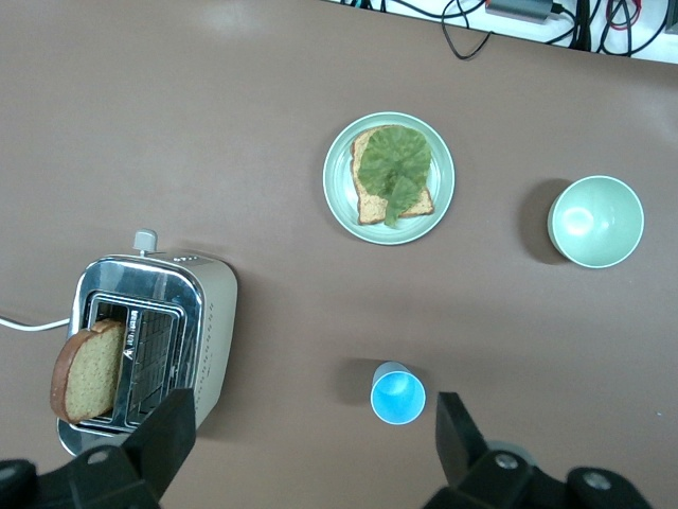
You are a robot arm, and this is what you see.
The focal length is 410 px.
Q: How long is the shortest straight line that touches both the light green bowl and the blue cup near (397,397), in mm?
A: 284
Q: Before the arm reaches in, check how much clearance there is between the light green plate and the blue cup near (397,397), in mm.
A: 177
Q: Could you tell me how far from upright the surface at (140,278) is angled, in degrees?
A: 87
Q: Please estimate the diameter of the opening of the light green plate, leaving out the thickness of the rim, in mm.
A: 187
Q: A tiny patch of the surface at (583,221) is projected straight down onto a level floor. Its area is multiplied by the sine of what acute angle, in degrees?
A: 82
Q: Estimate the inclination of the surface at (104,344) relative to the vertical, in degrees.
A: 13
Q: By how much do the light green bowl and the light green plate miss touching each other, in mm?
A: 141
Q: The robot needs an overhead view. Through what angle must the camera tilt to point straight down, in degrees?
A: 2
